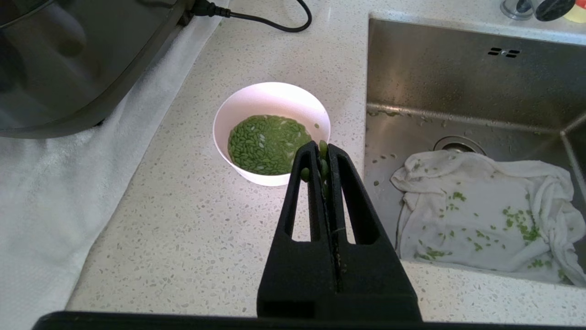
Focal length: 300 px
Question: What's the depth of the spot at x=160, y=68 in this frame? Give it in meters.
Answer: Roughly 0.383 meters.

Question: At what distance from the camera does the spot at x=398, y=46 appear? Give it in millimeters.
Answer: Approximately 522 millimeters.

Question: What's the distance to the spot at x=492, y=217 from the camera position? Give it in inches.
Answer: Roughly 20.4 inches.

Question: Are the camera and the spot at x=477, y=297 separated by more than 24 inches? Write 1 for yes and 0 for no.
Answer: 0

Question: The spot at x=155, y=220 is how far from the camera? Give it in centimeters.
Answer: About 29.5 centimeters.

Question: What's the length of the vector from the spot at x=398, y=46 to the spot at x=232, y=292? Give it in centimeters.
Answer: I'd say 47.7 centimeters.

